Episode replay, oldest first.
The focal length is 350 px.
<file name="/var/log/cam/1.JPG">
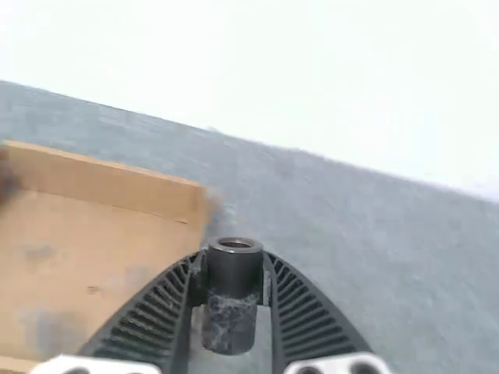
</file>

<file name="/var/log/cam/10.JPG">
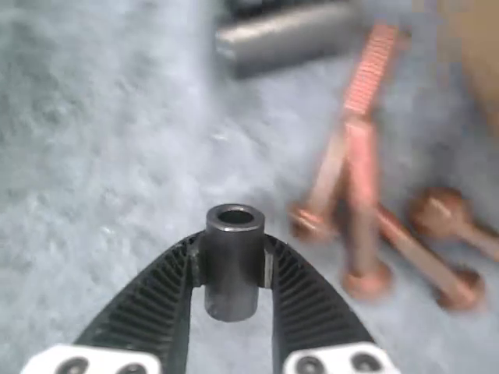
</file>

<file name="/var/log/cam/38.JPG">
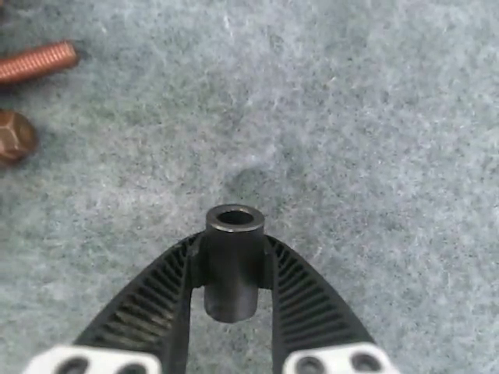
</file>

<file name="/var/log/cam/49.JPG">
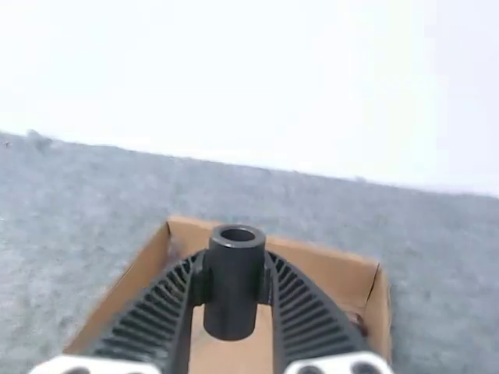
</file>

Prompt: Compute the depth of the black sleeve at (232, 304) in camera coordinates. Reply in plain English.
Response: The distance between the lens and the black sleeve at (232, 304) is 11.5 centimeters.

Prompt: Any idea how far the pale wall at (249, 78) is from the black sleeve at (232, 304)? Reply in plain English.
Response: Measured point to point, the pale wall at (249, 78) and the black sleeve at (232, 304) are 26.1 centimeters apart.

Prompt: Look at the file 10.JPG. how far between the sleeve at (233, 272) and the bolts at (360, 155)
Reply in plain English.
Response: The vector from the sleeve at (233, 272) to the bolts at (360, 155) has a length of 5.8 centimeters.

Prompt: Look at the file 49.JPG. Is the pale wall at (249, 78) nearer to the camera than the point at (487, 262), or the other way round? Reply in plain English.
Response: Checking the point at (487, 262) against the pale wall at (249, 78), the one with less depth is the point at (487, 262).

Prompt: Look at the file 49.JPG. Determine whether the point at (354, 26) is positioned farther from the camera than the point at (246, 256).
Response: Yes

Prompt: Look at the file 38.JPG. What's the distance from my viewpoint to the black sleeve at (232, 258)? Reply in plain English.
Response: From the lens, the black sleeve at (232, 258) is about 11.2 centimeters away.

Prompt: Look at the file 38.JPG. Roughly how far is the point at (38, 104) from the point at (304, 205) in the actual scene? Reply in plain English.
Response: The point at (38, 104) and the point at (304, 205) are 11.3 centimeters apart.

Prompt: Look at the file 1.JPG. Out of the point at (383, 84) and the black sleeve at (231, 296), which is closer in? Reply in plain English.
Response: Of the two, the point at (383, 84) and the black sleeve at (231, 296), the one nearest the camera is the black sleeve at (231, 296).

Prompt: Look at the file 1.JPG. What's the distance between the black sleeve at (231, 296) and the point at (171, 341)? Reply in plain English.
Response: The distance from the black sleeve at (231, 296) to the point at (171, 341) is 3.3 centimeters.

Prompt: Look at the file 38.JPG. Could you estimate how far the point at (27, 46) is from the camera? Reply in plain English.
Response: The point at (27, 46) has a depth from the camera of 13.6 centimeters.

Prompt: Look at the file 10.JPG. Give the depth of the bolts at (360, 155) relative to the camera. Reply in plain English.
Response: The distance between the lens and the bolts at (360, 155) is 11.9 centimeters.

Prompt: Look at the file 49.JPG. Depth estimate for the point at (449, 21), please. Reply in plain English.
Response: Measured from the camera, the point at (449, 21) is 27.1 centimeters away.

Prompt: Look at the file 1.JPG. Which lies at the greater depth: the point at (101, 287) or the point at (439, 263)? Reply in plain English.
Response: Of the point at (101, 287) and the point at (439, 263), the more remote from the camera is the point at (439, 263).

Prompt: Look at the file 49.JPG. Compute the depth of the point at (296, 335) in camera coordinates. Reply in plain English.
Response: Seen from the camera, the point at (296, 335) lies at a depth of 8.5 centimeters.

